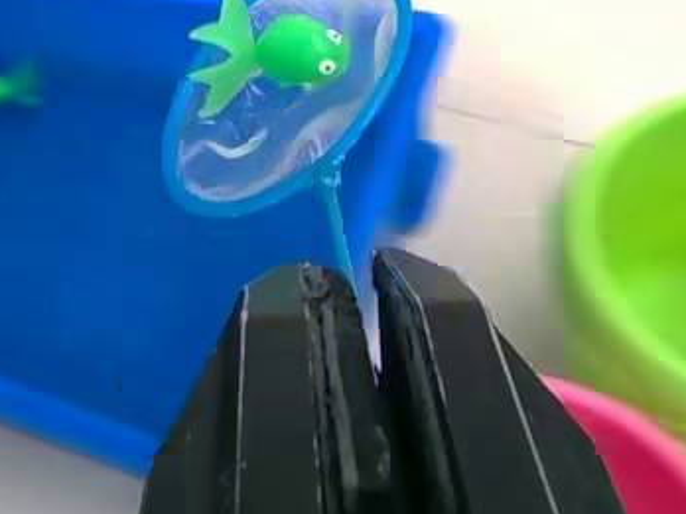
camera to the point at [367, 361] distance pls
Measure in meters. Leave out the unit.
0.072
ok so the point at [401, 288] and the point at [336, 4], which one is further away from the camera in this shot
point at [336, 4]
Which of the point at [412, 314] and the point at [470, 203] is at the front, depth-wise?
point at [412, 314]
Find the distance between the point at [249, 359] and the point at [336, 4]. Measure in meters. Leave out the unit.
0.159
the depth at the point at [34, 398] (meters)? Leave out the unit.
0.254
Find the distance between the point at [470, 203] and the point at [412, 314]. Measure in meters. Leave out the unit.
0.253
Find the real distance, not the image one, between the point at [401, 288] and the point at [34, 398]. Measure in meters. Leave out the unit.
0.212
